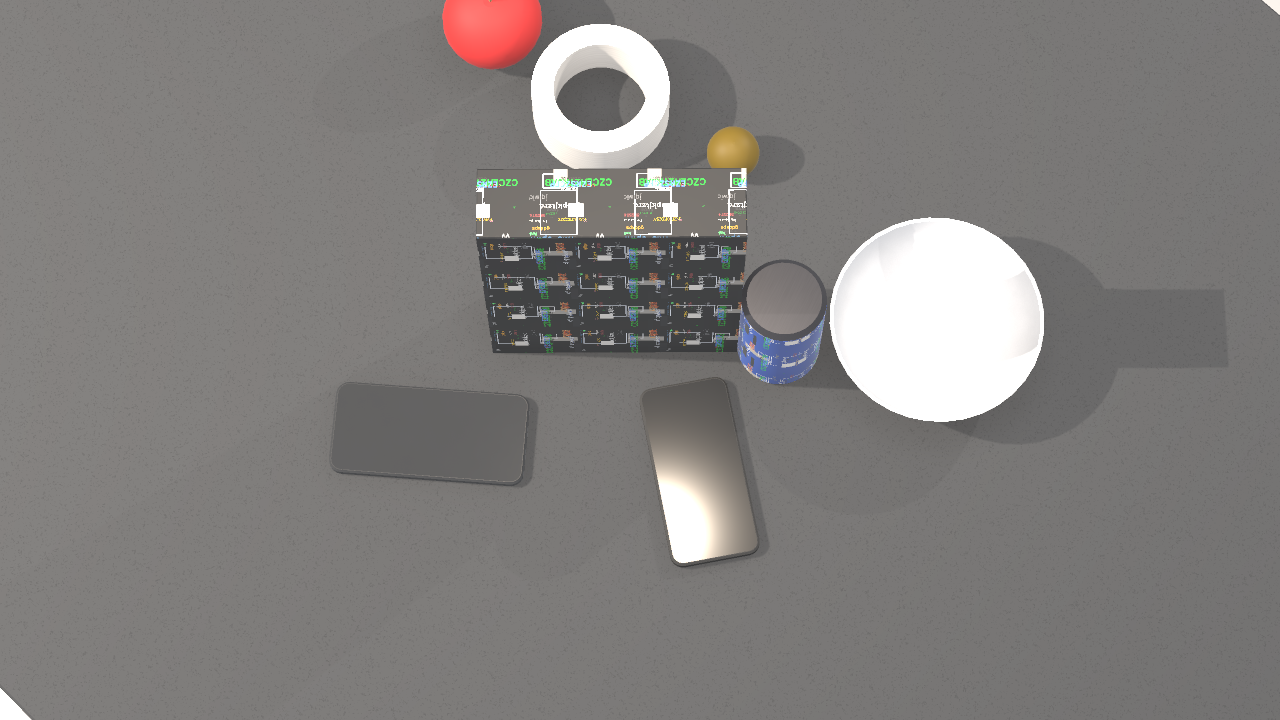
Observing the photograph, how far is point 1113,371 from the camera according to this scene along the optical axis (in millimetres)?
2566

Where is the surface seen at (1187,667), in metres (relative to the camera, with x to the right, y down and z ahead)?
(0.426, 0.239, 2.493)

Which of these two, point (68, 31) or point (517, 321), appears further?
point (68, 31)

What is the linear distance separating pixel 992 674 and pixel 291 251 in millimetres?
657

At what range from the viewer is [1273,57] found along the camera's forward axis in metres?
2.647

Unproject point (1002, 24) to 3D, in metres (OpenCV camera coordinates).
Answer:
(0.301, -0.278, 2.657)

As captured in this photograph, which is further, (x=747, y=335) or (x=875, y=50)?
(x=875, y=50)

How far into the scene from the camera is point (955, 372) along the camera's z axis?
256.1cm

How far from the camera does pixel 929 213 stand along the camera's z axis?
8.552ft

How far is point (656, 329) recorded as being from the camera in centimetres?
251.4

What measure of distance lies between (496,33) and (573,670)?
0.516 metres

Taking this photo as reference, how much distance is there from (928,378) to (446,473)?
0.392 metres

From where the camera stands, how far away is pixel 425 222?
2.605 metres

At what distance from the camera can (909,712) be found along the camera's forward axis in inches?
97.76

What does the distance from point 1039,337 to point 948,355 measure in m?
0.081

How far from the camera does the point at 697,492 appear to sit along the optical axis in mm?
2528
